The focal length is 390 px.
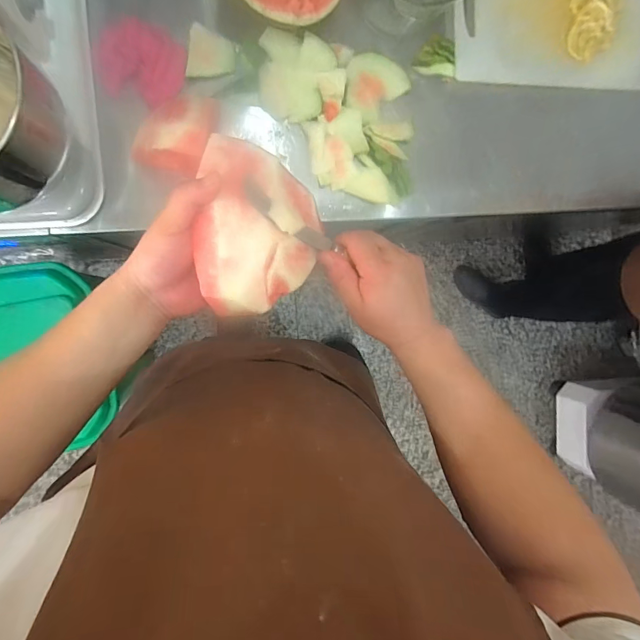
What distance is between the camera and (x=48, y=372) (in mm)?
299

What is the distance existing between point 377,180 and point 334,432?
1.671 ft

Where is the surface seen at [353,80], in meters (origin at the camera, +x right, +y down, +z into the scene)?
(0.054, -0.401, 0.640)

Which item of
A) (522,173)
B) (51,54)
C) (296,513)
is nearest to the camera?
(296,513)

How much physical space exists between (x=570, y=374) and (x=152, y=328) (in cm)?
188.3

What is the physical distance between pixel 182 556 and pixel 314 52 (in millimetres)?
706

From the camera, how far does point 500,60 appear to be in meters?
0.722

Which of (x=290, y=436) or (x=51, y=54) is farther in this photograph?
(x=51, y=54)

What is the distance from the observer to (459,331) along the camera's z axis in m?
1.674

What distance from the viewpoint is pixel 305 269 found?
1.255 feet

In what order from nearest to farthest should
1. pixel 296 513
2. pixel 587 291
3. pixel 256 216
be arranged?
1. pixel 296 513
2. pixel 256 216
3. pixel 587 291

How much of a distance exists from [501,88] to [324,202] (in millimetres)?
411

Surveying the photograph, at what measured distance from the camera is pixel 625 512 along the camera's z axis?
6.428 feet

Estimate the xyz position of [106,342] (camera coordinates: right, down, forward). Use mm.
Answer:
(-185, 19, 326)

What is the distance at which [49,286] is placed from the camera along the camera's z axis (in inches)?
30.90

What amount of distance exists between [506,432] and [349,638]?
9.15 inches

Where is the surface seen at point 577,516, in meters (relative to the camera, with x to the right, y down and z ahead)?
(0.200, 0.153, 0.322)

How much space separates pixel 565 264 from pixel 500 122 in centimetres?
93.6

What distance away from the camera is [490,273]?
167.6 centimetres

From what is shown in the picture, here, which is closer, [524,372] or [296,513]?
[296,513]

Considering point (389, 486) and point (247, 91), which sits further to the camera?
point (247, 91)

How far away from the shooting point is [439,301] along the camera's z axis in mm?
1646

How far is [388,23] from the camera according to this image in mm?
658
